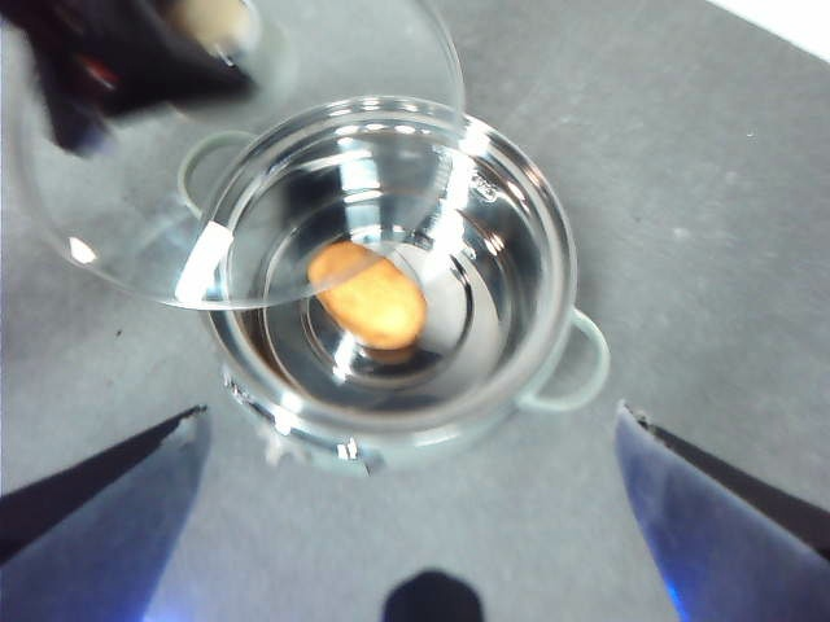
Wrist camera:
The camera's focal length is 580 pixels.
Operator: In the real world, how wide is the potato at 370,296?
Robot: About 2.2 inches.
Operator: Please estimate the real-world length of the potato at 370,296, taking its longest visible dimension.
Robot: Around 3.6 inches long.
Operator: distance camera the potato at 370,296
Robot: The camera is 15.3 inches from the potato at 370,296.
